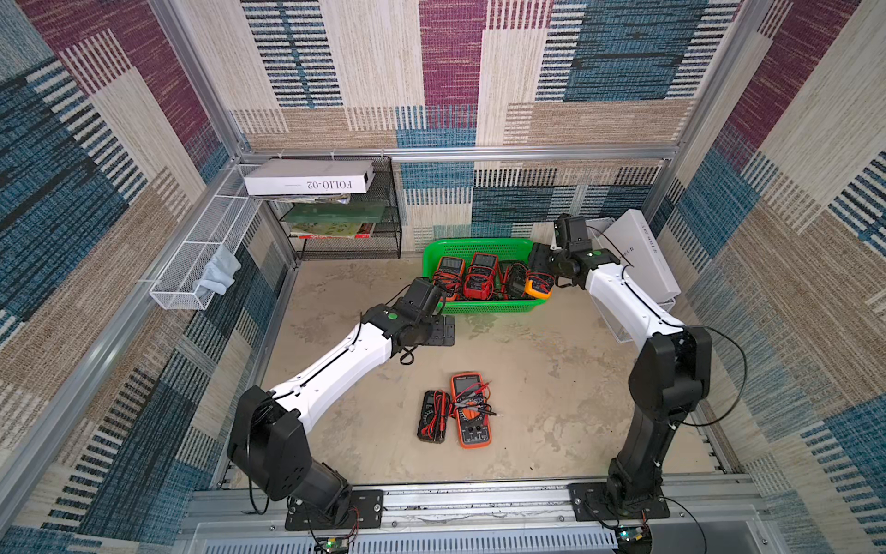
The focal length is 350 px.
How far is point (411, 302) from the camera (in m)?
0.637
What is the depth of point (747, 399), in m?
0.785
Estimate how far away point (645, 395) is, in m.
0.531
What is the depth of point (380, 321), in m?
0.576
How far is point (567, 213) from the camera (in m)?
1.161
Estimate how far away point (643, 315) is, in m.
0.545
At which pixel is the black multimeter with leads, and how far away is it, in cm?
(436, 405), 85.5 cm
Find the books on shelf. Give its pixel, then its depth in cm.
(305, 219), 94.2 cm
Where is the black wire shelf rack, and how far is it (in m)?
(368, 225), 1.061 m
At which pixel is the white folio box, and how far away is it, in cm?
(359, 173), 80.9 cm
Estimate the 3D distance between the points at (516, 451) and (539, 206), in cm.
73.4
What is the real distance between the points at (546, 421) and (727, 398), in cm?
43.4
